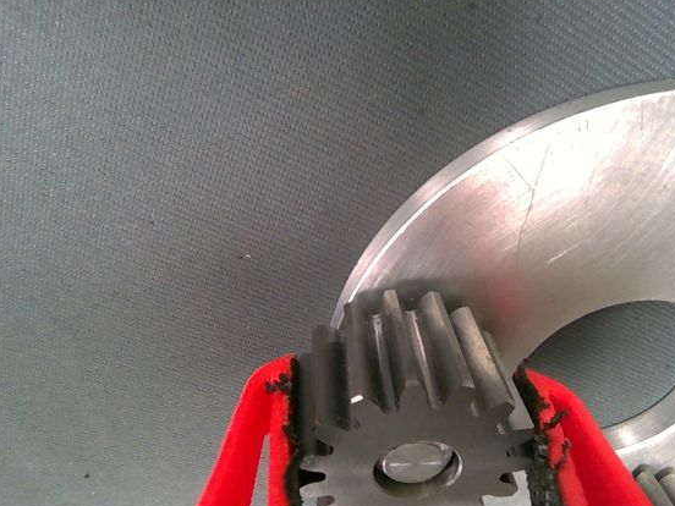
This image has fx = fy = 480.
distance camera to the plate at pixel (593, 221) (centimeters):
9.0
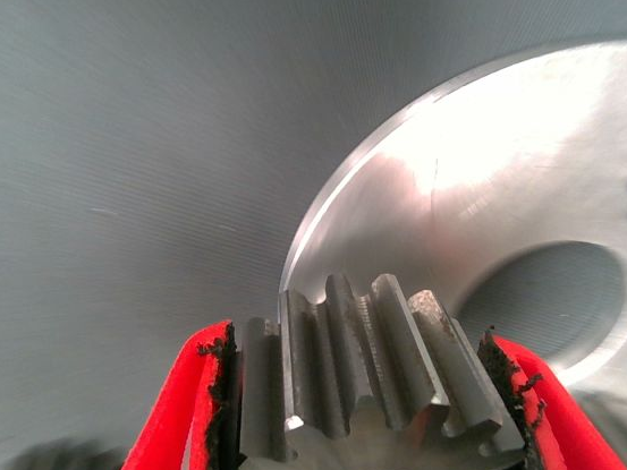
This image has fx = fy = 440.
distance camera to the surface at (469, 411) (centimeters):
6.7
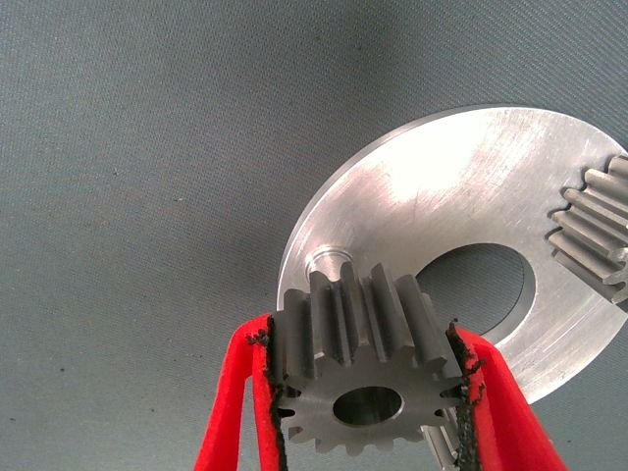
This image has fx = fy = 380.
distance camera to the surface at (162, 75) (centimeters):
10.7
